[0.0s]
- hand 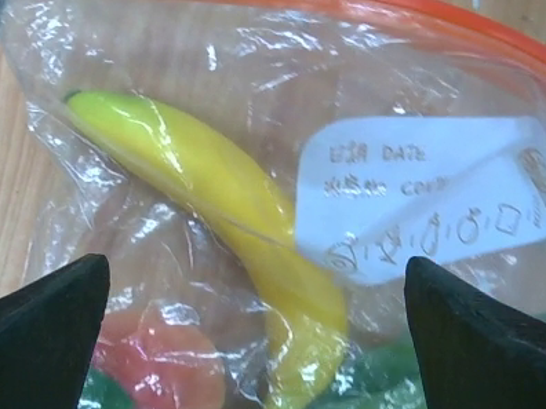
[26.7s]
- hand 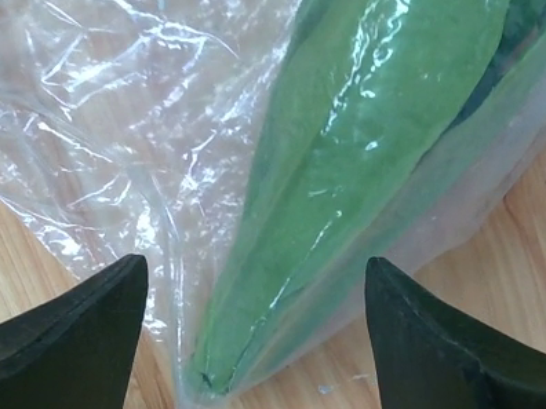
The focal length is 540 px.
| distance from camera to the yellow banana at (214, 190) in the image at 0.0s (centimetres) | 21 |
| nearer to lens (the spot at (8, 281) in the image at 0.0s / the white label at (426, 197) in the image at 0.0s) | white label at (426, 197) in the image at 0.0s |
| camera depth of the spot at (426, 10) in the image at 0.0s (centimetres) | 14 |
